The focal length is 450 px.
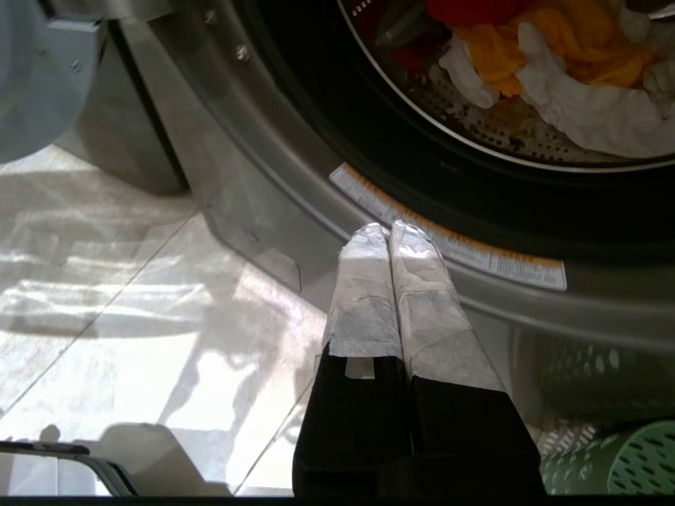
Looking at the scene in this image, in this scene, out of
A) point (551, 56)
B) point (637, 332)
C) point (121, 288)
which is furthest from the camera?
point (121, 288)

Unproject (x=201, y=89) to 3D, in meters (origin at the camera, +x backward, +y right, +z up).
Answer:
(-0.412, -0.123, 0.148)

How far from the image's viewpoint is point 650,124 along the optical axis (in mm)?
492

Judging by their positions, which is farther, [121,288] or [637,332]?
[121,288]

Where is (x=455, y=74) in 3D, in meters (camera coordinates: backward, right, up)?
(-0.611, 0.161, 0.244)

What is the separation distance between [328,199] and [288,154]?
0.060 metres

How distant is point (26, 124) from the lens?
0.393 meters

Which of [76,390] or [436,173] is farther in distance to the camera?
[76,390]

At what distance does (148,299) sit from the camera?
0.760 meters

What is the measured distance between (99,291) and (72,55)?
52.3cm

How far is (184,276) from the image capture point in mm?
779

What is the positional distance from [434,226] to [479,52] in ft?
0.979

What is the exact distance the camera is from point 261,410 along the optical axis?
0.700 meters

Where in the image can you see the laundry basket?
(657,463)

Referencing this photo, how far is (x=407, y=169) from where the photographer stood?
0.460m

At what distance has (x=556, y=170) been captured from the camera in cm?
43.6

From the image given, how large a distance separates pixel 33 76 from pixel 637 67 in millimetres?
597

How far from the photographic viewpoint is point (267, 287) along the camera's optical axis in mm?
781
